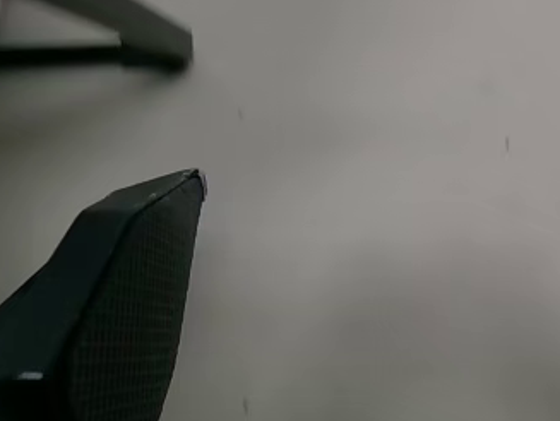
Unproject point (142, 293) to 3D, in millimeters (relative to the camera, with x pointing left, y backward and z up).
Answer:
(15, -81, -9)

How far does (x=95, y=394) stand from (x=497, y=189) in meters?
0.119

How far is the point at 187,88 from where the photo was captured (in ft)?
0.674

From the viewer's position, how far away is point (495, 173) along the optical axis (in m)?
0.166

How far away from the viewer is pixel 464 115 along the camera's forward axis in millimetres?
184

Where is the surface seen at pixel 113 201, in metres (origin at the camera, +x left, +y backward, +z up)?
(0.020, -0.085, 0.001)

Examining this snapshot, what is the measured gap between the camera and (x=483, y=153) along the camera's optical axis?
17.2 cm

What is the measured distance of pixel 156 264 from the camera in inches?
3.37

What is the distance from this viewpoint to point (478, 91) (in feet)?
0.624

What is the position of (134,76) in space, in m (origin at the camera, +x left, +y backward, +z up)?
(0.045, -0.212, 0.042)

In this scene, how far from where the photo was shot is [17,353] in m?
0.064

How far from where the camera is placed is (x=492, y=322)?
0.136m

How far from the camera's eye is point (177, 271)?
0.095 meters
